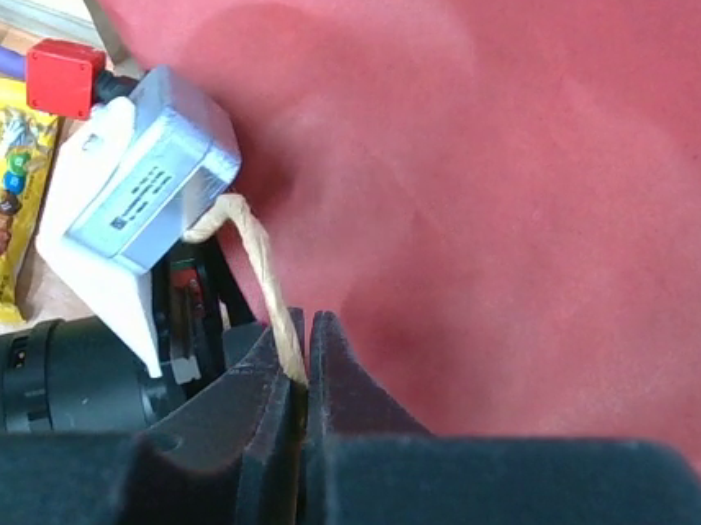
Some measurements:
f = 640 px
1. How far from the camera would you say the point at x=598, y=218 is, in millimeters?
Close to 174 mm.
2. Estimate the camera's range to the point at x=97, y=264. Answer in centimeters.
Looks like 15.4 cm.
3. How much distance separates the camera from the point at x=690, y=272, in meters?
0.171 m from the camera.
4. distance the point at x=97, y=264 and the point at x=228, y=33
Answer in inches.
approx 3.0 in
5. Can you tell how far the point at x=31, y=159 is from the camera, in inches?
Approximately 12.5 in.
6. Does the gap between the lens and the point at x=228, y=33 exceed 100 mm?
Yep.
